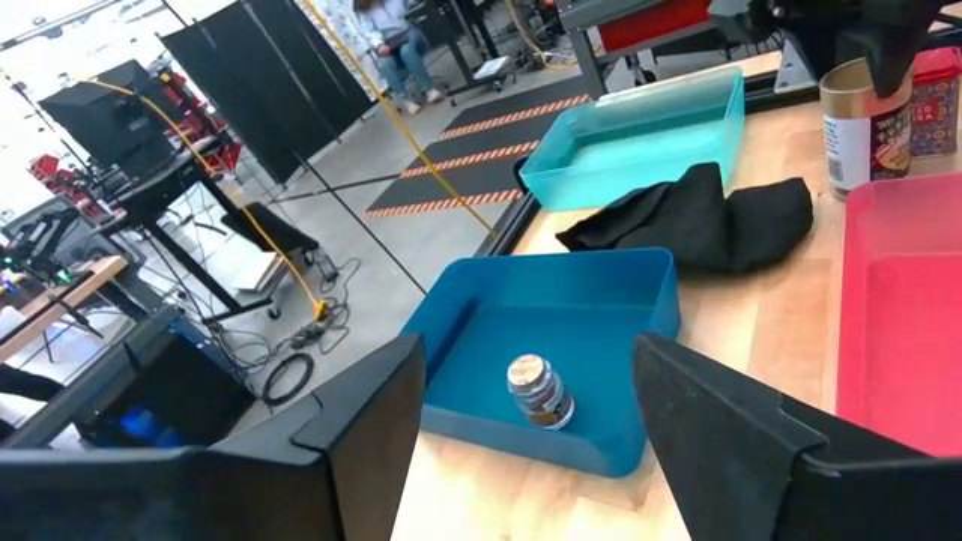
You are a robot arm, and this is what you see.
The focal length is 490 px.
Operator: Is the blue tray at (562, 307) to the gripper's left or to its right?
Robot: right
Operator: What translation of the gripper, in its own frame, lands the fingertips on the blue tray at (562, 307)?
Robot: 7.1 cm to the right, 15.2 cm down, 37.6 cm forward
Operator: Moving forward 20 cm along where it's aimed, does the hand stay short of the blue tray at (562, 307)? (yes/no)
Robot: yes
